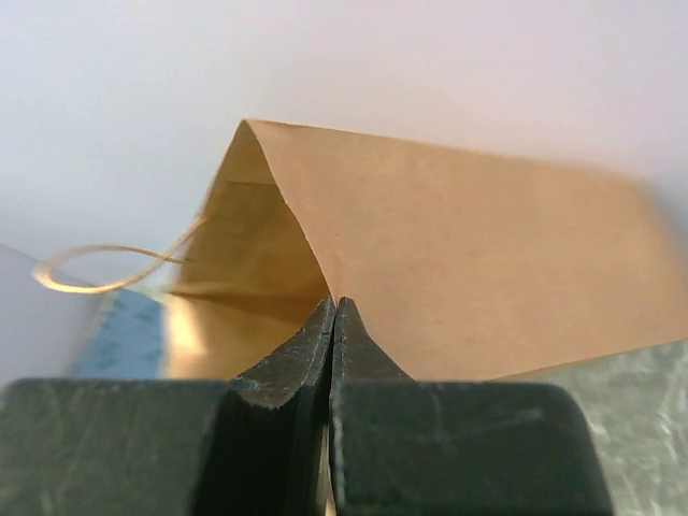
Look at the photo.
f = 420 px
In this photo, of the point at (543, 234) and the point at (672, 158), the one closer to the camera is the point at (543, 234).
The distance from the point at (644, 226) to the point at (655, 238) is 0.015 m.
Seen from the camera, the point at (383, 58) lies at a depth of 0.258 m.
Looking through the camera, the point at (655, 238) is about 0.301 m away.
